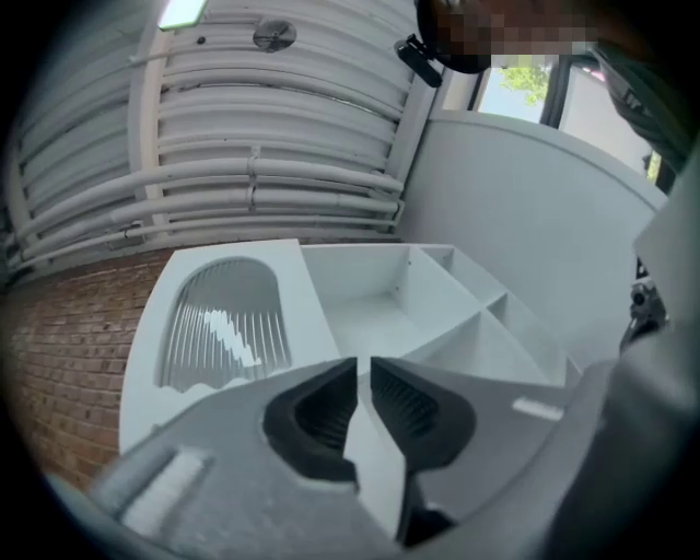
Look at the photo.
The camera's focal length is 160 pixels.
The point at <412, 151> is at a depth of 110 centimeters.
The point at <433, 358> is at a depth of 50 centimeters.
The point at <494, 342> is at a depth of 34 centimeters.
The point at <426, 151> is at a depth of 105 centimeters.
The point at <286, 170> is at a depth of 74 centimeters.
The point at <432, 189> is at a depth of 108 centimeters.
